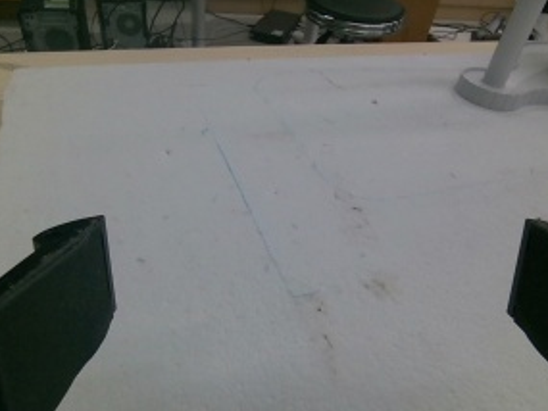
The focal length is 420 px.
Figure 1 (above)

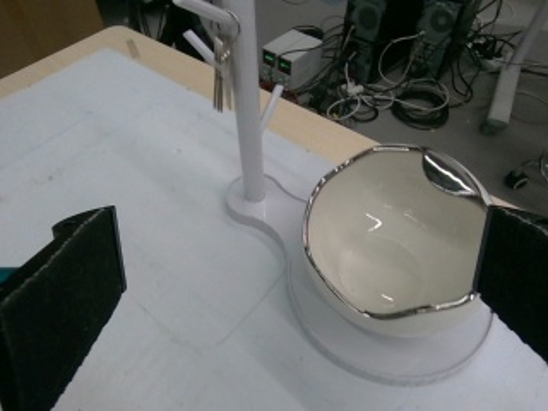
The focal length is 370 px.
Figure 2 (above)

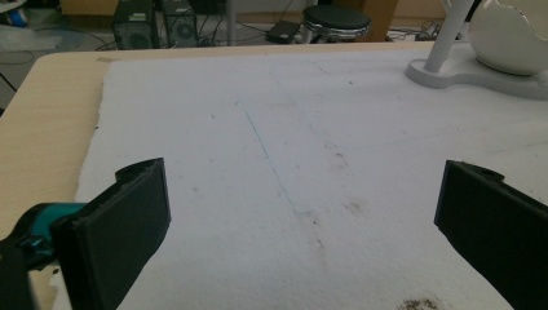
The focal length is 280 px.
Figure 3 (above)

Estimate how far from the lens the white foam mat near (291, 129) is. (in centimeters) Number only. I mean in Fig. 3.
26.2
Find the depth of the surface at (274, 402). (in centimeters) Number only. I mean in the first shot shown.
15.2
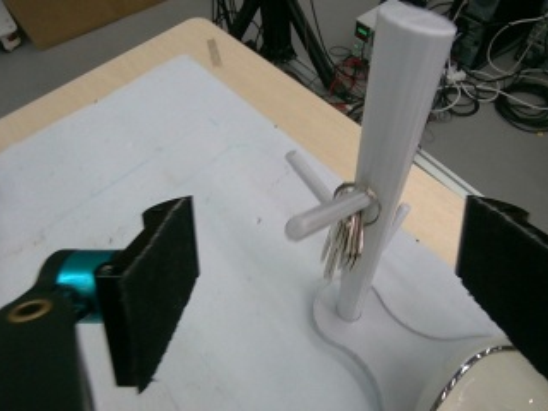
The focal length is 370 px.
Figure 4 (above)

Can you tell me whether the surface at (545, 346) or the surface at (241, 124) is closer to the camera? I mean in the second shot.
surface at (545, 346)
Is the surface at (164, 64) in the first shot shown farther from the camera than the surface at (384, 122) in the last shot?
yes
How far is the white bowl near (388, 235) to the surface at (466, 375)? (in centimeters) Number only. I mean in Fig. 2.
11.7
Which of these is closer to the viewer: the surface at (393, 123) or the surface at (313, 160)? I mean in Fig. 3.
surface at (313, 160)
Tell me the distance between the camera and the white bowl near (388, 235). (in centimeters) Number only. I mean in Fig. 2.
31.7
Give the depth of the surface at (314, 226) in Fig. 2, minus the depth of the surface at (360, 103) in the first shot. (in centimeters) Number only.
-6.9
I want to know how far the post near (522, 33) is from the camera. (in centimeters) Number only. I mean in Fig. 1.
34.6
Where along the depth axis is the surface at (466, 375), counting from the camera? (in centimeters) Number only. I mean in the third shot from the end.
27.8
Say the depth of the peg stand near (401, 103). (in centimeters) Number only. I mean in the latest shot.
10.4
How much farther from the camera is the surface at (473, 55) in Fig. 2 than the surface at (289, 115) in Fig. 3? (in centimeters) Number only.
141.8
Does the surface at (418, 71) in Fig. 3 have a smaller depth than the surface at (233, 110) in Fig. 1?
no
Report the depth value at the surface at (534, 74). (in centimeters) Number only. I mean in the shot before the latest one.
37.9
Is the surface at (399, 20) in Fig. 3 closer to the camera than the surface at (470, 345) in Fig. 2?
no
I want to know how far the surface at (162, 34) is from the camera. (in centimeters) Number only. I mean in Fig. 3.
148.2
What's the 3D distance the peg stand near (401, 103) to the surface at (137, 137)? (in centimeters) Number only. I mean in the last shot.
38.6
